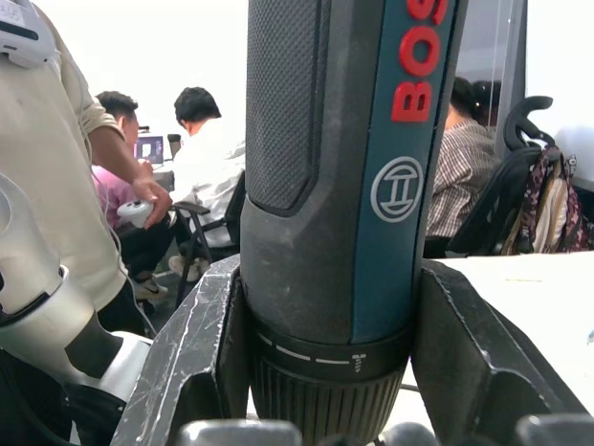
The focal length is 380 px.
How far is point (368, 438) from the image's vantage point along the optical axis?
86mm

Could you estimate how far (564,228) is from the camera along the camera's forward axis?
1.08m

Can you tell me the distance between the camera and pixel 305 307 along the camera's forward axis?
0.07 metres

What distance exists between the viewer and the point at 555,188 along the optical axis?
105.0 cm

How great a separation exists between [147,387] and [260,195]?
36mm

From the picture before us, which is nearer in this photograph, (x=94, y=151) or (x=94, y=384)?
(x=94, y=384)

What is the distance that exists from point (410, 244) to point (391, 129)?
22mm

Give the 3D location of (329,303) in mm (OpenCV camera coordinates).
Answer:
(6, 15, 68)

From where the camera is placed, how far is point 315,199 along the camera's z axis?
0.06 metres

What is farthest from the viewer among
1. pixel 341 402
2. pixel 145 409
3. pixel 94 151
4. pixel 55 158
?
pixel 94 151

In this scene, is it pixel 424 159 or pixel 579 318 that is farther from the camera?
pixel 579 318

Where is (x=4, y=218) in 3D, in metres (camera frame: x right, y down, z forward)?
(-0.182, -0.003, 0.232)

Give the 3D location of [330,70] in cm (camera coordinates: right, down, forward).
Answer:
(0.5, -2.3, 5.7)

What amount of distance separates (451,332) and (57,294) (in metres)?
0.28

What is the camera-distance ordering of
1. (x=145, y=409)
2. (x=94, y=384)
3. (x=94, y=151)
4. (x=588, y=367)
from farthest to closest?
(x=94, y=151) > (x=588, y=367) > (x=94, y=384) > (x=145, y=409)

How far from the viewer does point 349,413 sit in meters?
0.08

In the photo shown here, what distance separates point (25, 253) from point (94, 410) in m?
0.13

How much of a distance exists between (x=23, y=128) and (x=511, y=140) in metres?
1.18

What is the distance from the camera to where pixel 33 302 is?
251 mm

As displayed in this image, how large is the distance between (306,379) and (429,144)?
0.05 m

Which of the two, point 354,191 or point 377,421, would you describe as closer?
point 354,191

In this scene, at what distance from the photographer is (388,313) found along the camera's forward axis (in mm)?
72

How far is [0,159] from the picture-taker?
0.49m
